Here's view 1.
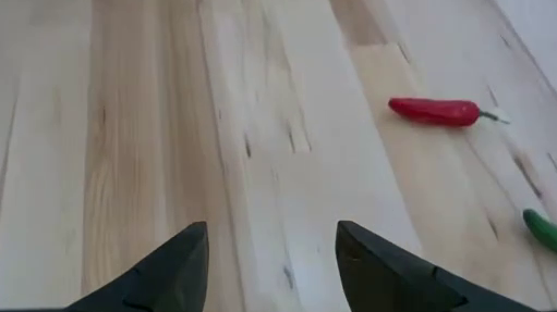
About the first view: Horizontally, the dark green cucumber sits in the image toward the right.
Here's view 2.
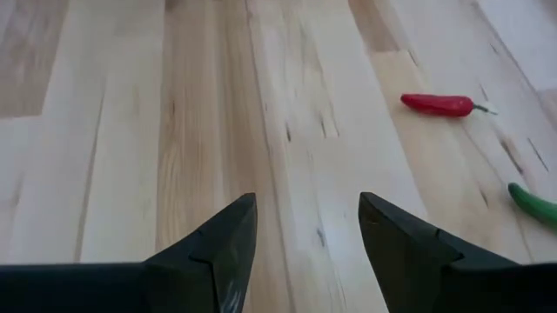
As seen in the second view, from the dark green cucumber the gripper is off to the left.
